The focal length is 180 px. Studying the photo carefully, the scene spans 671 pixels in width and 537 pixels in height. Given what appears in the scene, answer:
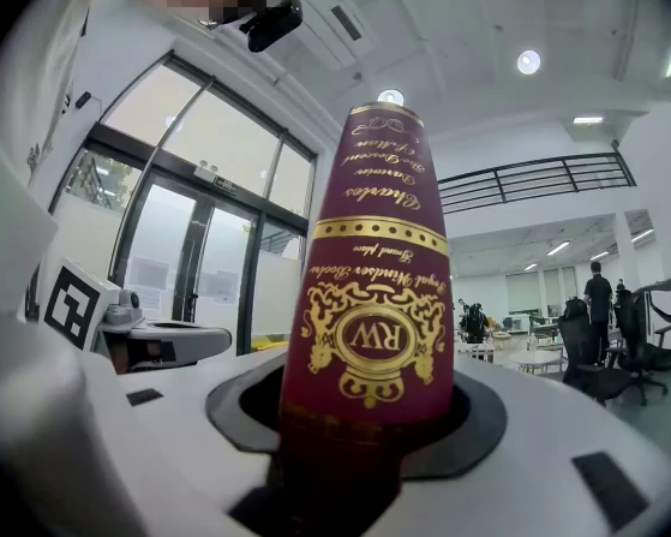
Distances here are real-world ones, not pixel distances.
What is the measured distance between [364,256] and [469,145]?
193.62 inches

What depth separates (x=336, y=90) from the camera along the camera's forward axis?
9.422 ft

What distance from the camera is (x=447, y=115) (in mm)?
3100

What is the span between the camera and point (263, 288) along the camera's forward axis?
109.24 inches

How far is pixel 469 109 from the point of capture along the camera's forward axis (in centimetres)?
272.7

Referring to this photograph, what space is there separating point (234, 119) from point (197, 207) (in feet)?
5.826

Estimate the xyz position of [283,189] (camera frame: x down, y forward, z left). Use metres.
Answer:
(-1.481, 3.202, 0.996)

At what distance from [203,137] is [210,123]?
32.5 centimetres

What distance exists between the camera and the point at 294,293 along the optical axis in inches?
126.43

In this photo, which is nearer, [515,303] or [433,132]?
[433,132]

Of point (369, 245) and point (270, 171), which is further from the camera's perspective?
point (270, 171)

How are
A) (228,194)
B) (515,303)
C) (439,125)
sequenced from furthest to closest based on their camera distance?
1. (515,303)
2. (439,125)
3. (228,194)

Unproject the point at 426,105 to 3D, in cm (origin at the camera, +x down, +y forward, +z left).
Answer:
(-421.4, 326.6, -226.5)

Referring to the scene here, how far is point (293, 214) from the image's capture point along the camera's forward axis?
3201mm

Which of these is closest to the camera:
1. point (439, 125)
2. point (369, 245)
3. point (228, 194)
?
point (369, 245)

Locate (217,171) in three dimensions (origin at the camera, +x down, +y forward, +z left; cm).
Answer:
(-132.4, 212.9, 167.6)

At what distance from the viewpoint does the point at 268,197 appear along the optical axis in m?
2.855

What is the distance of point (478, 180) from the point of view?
8.925ft

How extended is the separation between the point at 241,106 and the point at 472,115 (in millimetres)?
5013

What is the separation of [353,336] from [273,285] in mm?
3045

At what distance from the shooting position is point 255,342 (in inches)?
100.30

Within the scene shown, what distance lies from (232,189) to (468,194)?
13.688 feet
